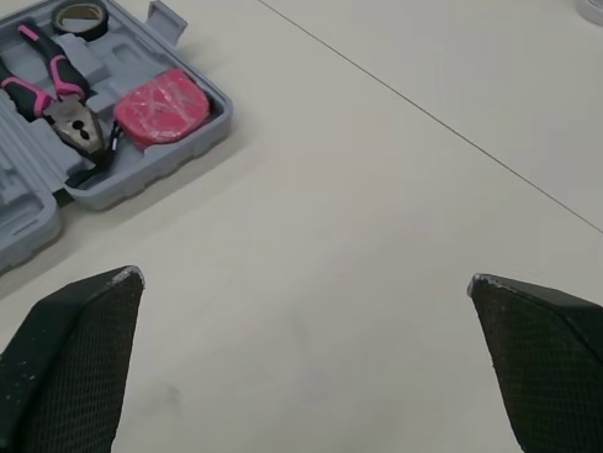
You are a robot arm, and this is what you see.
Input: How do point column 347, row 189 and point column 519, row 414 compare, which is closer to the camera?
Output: point column 519, row 414
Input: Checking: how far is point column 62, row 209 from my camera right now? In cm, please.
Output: 29.2 cm
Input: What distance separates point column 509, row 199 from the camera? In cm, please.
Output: 31.6 cm
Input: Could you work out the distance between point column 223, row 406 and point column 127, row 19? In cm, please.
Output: 30.2 cm
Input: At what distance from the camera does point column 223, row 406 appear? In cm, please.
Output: 23.4 cm
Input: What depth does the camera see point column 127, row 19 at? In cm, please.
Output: 37.3 cm
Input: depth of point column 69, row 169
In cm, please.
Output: 29.1 cm
